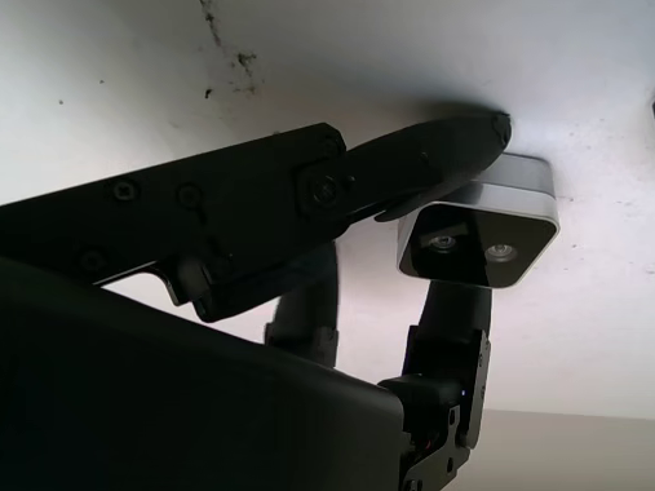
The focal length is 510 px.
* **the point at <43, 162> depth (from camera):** 0.188 m
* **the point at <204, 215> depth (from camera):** 0.082 m
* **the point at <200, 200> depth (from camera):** 0.082 m
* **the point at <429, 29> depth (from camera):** 0.114 m
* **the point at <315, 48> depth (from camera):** 0.124 m
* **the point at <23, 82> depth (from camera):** 0.149 m
